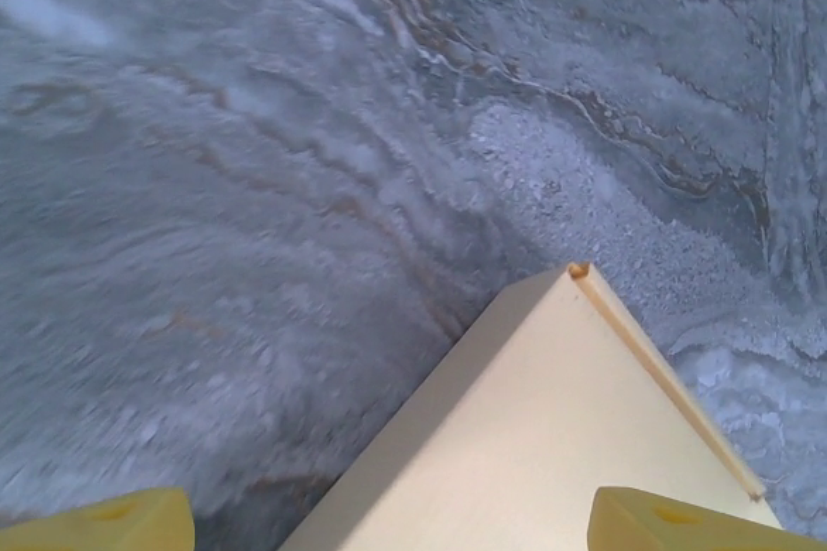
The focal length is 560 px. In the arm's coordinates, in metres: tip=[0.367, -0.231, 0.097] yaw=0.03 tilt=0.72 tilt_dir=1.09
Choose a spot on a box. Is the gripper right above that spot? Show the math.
Box: at (531, 451)
Spot straight below the gripper: (287, 469)
Error right in the picture: about 0.057 m
Error up in the picture: about 0.006 m
Picture right, in the arm's axes = (cos(yaw), sin(yaw)) = (cos(0.03), sin(0.03)) = (1.000, 0.030)
Picture up, in the arm's axes = (-sin(yaw), cos(yaw)) = (-0.030, 1.000)
Move = error right * picture right + error up * picture up = 0.057 * (1.000, 0.030) + 0.006 * (-0.030, 1.000) = (0.057, 0.008) m
New position = tip + move = (0.367, -0.231) + (0.057, 0.008) = (0.424, -0.223) m
Length of the move = sqrt(0.057^2 + 0.008^2) = 0.058 m
Lined up (within 0.02 m)? 0.058 >= 0.02, so no
